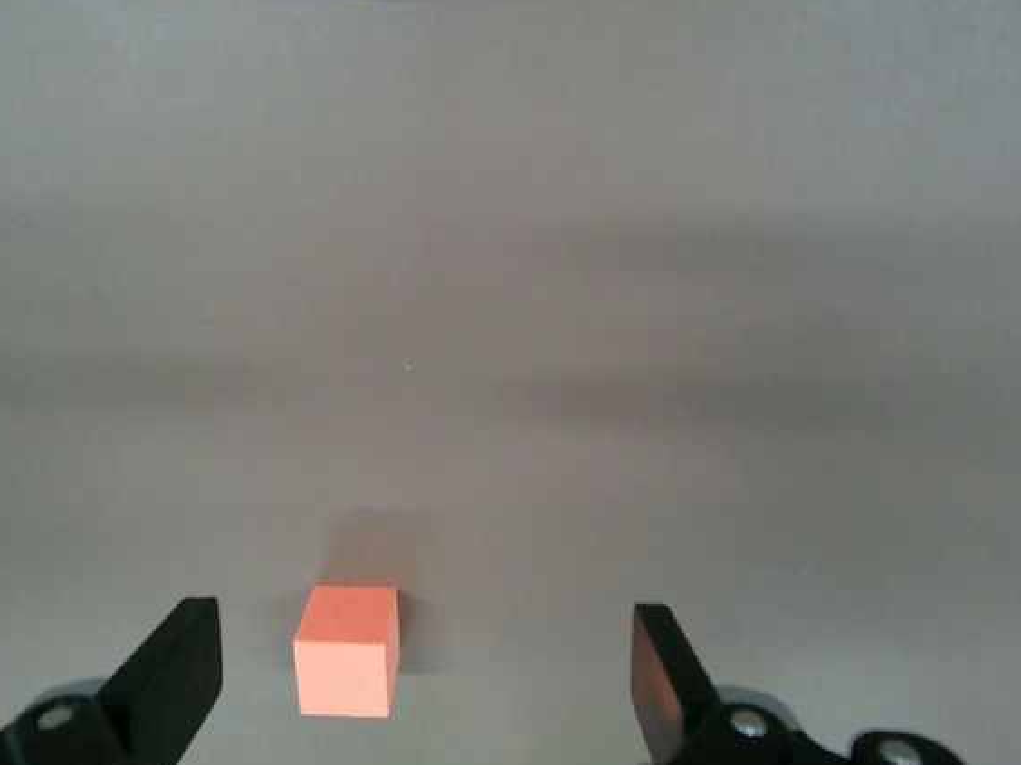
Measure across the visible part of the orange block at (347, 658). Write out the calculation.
Actual size ≈ 8.6 cm
Opposite edges: (347, 585), (347, 717)
Size in pixels = 717 - 585 = 132 px
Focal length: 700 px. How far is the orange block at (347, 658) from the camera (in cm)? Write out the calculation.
Distance from the camera = focal length × actual size / size in pixels = 700 × 8.6 / 132 = 45.6 cm
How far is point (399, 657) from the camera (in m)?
0.51
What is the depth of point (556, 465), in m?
0.47
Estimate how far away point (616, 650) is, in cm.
52.7
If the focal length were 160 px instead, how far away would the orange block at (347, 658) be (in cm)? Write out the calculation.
Distance from the camera = focal length × actual size / size in pixels = 160 × 8.6 / 132 = 10.4 cm
